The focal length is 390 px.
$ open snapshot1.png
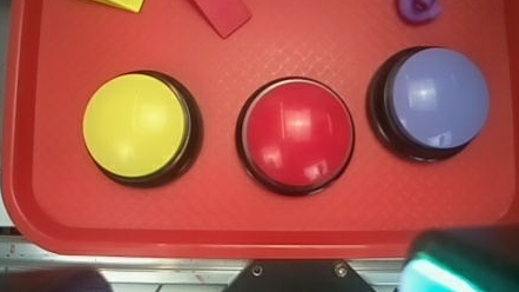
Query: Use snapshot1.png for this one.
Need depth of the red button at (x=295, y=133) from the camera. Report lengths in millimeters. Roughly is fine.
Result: about 261mm
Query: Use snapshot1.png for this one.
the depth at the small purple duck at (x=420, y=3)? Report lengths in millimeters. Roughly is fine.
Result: about 286mm
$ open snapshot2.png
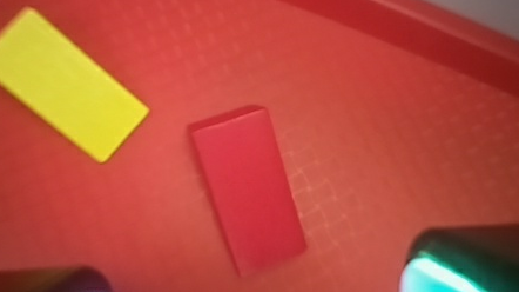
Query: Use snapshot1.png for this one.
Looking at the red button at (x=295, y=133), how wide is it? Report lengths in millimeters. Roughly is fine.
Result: about 79mm
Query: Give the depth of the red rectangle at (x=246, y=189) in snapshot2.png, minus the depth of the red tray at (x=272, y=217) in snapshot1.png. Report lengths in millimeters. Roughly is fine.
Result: -145mm
